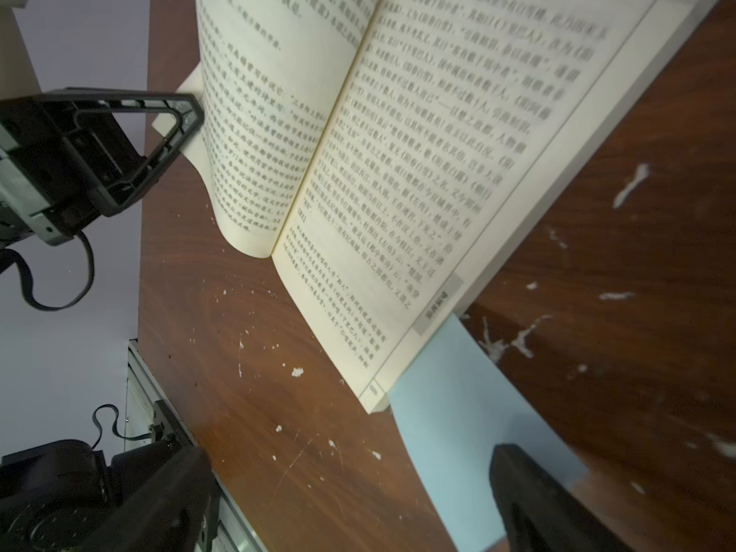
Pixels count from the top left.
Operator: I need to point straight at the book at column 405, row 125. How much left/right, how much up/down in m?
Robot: Translate 0.033 m right and 0.083 m up.
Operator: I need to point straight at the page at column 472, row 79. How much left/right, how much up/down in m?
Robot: Translate 0.056 m right and 0.099 m up.
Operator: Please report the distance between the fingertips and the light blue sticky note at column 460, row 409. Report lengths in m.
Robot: 0.065 m away.
